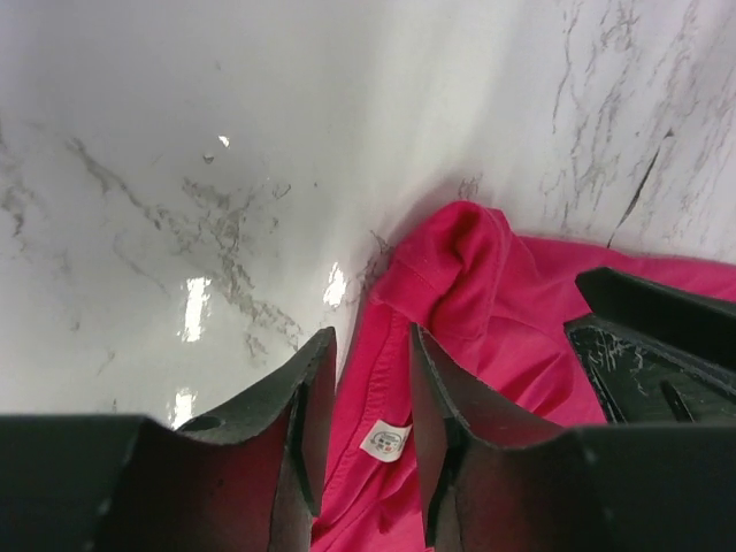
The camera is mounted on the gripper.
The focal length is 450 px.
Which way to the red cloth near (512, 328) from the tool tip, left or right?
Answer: right
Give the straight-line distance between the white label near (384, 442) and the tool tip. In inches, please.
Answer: 4.2 inches
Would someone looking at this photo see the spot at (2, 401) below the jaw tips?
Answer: yes
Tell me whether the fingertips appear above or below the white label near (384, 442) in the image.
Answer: above
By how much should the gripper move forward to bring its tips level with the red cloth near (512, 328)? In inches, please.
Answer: 2.2 inches
